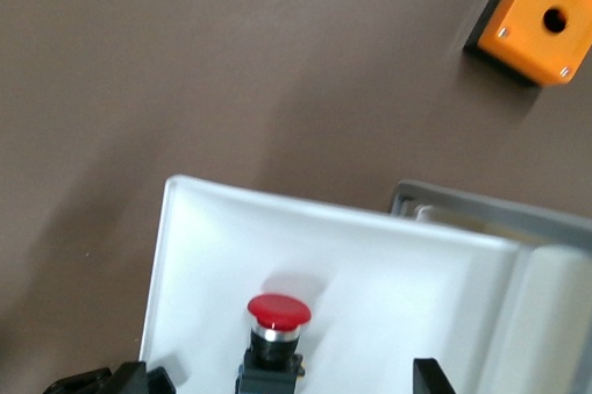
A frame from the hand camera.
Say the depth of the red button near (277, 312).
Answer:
24.7 centimeters
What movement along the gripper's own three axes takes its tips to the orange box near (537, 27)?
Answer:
right by 19.9 centimeters, up by 18.0 centimeters, forward by 22.1 centimeters
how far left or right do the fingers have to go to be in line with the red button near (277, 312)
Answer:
left by 0.6 centimeters
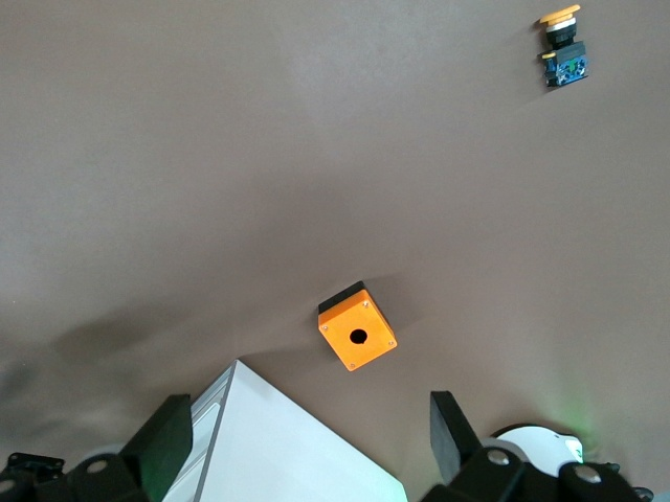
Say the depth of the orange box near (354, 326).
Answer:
50.0 centimeters
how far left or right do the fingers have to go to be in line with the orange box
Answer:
right by 3.5 centimeters
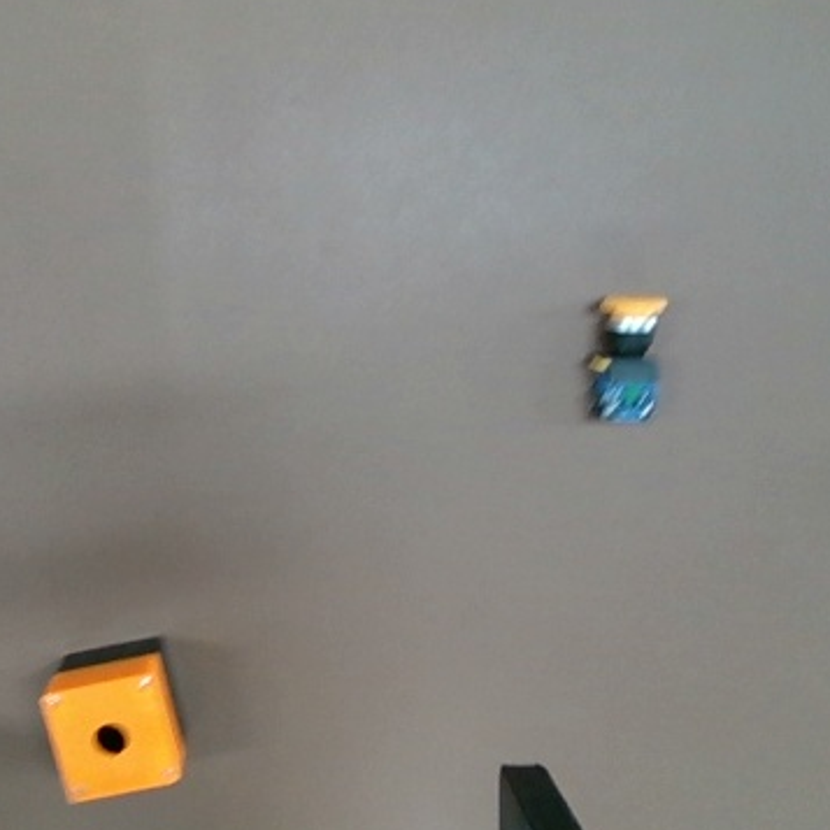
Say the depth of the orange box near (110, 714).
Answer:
57.0 centimeters
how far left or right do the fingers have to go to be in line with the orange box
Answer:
left by 10.1 centimeters
